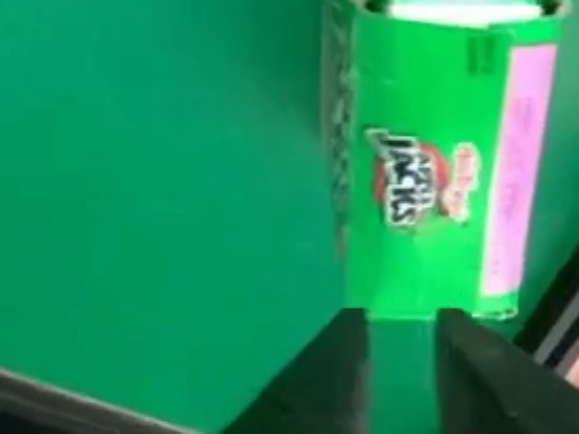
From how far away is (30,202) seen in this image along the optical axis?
0.299 m

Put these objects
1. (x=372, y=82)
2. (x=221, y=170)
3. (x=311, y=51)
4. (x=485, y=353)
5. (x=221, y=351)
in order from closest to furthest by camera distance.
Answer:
1. (x=485, y=353)
2. (x=372, y=82)
3. (x=311, y=51)
4. (x=221, y=170)
5. (x=221, y=351)

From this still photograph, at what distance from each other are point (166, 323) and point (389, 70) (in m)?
0.214

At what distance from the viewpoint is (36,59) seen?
273 millimetres

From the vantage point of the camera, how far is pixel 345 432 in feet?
0.225

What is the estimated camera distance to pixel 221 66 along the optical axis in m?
0.265

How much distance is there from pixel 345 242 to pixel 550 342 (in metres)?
0.165

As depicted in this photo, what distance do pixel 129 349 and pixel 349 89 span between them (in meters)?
0.222

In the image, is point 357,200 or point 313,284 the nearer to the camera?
point 357,200

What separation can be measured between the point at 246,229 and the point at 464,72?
0.172 meters

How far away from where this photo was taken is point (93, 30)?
265 mm

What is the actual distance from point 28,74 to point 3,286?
100 millimetres

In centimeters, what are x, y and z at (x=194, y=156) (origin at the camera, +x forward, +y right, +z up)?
(28.2, -3.8, 2.4)

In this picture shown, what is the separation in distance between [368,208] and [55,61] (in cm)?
17.1

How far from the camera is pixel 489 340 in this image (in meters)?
0.090

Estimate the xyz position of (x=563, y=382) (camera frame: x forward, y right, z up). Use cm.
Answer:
(7.7, 3.2, -1.9)

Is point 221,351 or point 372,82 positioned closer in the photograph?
point 372,82

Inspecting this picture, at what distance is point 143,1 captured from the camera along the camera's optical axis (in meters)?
0.258

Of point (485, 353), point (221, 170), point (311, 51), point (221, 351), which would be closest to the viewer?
point (485, 353)

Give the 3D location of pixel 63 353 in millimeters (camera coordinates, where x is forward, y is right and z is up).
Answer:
(333, -105, -64)

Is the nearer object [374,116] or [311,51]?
[374,116]

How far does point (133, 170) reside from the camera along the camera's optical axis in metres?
0.288

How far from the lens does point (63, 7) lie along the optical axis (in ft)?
0.864
